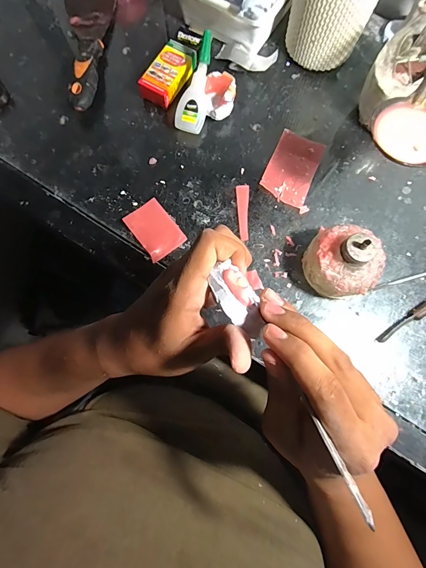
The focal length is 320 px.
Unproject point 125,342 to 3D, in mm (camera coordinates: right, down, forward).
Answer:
(-69, 46, 249)

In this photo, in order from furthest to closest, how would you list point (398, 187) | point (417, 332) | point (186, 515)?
1. point (398, 187)
2. point (417, 332)
3. point (186, 515)

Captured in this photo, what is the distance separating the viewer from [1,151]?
1.284 ft

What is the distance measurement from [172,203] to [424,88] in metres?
0.266

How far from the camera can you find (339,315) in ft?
1.162

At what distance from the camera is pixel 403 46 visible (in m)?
0.333

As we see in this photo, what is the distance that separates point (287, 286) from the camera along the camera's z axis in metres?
0.360

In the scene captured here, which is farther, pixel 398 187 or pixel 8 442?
pixel 398 187

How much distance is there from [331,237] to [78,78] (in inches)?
13.81

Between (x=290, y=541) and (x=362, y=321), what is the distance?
0.219 metres

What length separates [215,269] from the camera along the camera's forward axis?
9.01 inches

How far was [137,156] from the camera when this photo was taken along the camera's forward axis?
1.292 ft

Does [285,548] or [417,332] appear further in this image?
[417,332]

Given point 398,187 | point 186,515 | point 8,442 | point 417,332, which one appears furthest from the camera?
point 398,187

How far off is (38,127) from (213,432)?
41.7 centimetres

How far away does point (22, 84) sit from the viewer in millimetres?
415

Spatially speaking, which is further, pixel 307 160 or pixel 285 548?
pixel 307 160

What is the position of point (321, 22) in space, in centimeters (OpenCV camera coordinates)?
(12.1, -29.2, 35.7)

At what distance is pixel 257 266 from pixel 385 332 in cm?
15.4

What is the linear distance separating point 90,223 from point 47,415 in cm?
22.5

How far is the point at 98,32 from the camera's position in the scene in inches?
16.47

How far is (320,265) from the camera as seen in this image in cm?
31.8

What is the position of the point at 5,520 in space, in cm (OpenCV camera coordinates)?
(-13.5, 15.3, 20.7)
